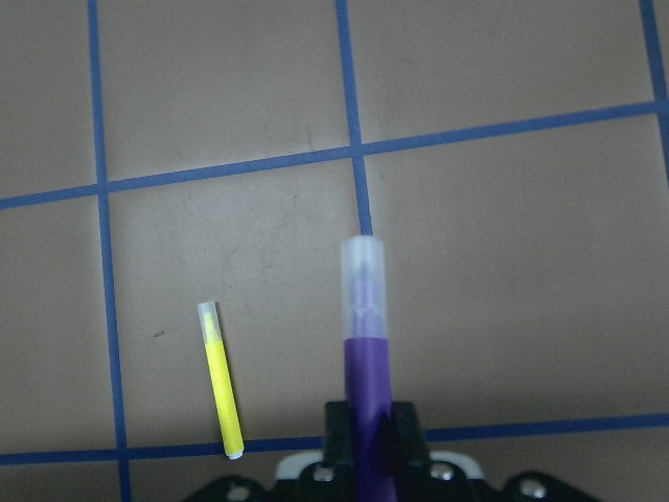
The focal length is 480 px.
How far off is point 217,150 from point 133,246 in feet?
0.382

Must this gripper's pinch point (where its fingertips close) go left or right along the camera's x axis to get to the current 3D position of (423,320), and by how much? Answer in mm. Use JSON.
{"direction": "right", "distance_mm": 57}

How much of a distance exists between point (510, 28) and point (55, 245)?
44.5cm

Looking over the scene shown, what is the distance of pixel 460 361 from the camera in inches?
15.22

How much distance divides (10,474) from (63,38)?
41.3 centimetres

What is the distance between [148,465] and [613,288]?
0.413 meters

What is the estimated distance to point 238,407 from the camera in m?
0.413

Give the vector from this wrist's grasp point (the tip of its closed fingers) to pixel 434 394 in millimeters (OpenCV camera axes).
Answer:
(65, 57, 228)

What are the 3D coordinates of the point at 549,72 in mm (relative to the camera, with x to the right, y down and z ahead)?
(170, -144, 390)

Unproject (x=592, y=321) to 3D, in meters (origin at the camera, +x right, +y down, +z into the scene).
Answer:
(0.196, 0.055, 0.373)

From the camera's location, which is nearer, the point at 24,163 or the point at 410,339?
the point at 410,339

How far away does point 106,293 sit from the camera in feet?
1.440

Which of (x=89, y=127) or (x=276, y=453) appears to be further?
(x=89, y=127)

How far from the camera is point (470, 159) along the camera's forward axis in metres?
0.395

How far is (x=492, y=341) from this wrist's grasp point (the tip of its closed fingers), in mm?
249

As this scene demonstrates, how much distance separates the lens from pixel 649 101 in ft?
1.234

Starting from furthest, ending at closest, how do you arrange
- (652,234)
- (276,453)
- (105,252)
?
(105,252), (276,453), (652,234)

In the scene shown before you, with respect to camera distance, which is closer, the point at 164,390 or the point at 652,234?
the point at 652,234

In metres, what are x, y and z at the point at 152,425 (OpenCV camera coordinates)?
(-0.164, 0.153, 0.424)

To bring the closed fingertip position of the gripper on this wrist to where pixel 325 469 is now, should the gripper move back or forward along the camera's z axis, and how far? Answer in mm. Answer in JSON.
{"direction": "back", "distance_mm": 48}

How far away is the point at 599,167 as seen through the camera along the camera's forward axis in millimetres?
379

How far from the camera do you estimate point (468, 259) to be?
15.37 inches

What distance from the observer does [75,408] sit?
43.7cm

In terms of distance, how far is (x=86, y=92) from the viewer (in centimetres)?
45.5

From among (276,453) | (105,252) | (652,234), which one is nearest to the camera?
(652,234)

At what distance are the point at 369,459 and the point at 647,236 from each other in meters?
0.332

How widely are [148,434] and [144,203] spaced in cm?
20.5
